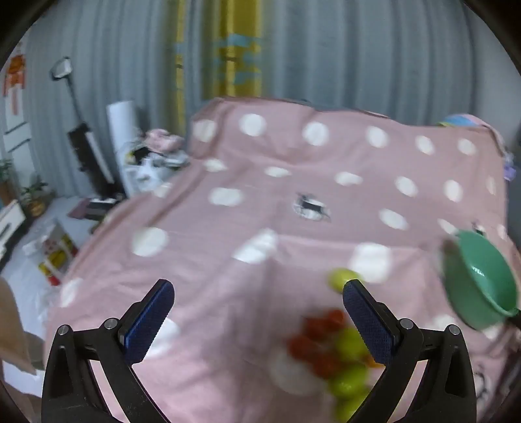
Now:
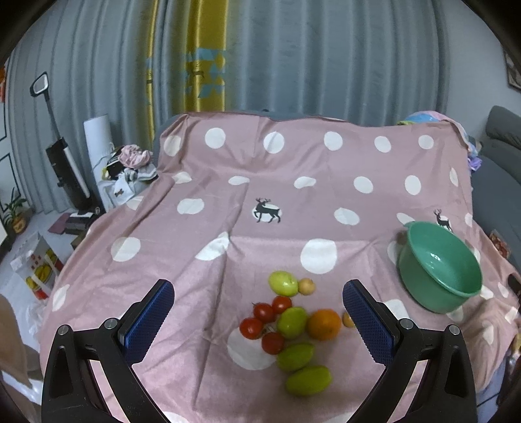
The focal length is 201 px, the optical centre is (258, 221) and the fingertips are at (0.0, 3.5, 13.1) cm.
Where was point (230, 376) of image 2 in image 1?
[272, 403]
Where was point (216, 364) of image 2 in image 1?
[256, 389]
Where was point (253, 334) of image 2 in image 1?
[300, 353]
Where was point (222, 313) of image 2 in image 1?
[267, 328]
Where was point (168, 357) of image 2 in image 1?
[199, 379]
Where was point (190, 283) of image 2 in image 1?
[226, 289]
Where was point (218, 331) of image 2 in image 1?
[262, 350]
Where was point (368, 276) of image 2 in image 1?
[420, 288]
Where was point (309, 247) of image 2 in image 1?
[359, 251]
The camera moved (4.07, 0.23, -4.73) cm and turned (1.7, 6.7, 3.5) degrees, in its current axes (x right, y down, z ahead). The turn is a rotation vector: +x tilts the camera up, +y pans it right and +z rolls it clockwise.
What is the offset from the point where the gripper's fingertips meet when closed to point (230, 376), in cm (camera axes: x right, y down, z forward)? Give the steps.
Match in image 1: (272, 403)
Lens distortion: too large to triangulate
Depth by eye ≈ 17.6 cm
Right of the camera ≈ -3.3 cm
Down from the camera ≈ 17.6 cm
Offset = (right, down, depth) - fingertips = (-3.3, 17.6, 17.6) - (0.0, 3.5, 13.1) = (-3.3, 14.1, 4.5) cm
Would closing now pinch that exact spot? no
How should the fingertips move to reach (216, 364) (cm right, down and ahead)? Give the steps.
Match in image 1: (256, 389)
Lens distortion: too large to triangulate
Depth by eye ≈ 18.4 cm
Right of the camera ≈ -4.8 cm
Down from the camera ≈ 16.3 cm
Offset = (right, down, depth) - fingertips = (-4.8, 16.3, 18.4) - (0.0, 3.5, 13.1) = (-4.8, 12.8, 5.3) cm
Would closing now pinch that exact spot? no
